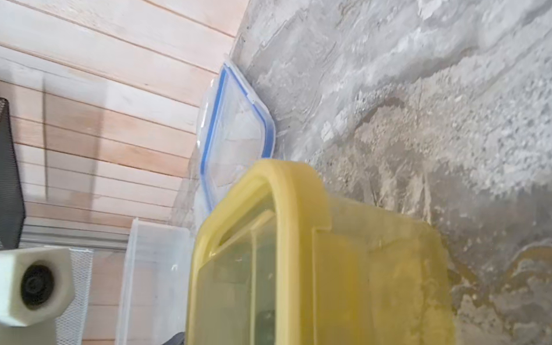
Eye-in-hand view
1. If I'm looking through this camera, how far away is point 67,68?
about 636 mm
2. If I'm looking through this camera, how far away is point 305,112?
about 287 mm
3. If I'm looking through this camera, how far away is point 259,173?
about 123 mm
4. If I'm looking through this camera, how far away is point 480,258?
about 124 mm
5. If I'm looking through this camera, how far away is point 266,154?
about 332 mm
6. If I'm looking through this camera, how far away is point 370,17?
about 221 mm
